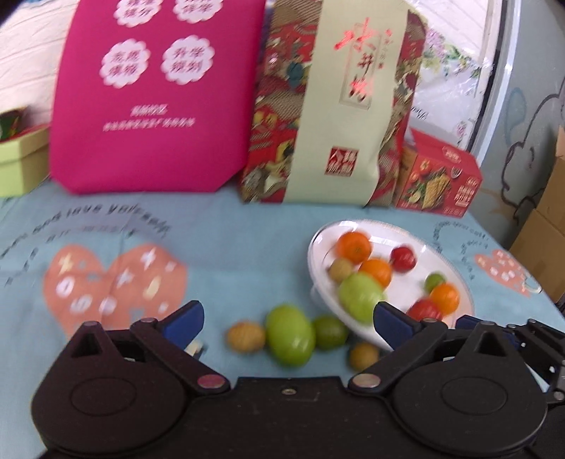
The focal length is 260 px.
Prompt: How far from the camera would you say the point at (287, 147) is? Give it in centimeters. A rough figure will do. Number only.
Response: 32

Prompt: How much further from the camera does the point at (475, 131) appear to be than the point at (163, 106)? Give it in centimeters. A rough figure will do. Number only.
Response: 29

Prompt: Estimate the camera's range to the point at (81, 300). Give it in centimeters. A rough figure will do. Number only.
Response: 17

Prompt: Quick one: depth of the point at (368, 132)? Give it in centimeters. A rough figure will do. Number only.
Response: 33

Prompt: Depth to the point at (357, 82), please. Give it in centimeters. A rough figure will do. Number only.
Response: 28

